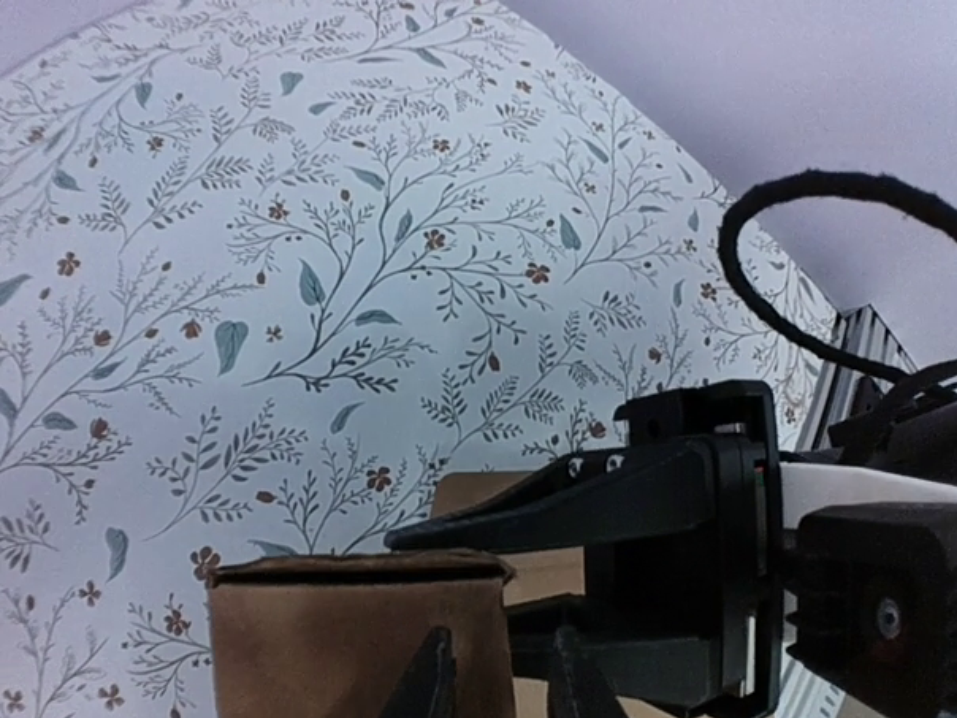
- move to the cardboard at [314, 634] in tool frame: left 37 mm, up 1 mm, forward 1 mm
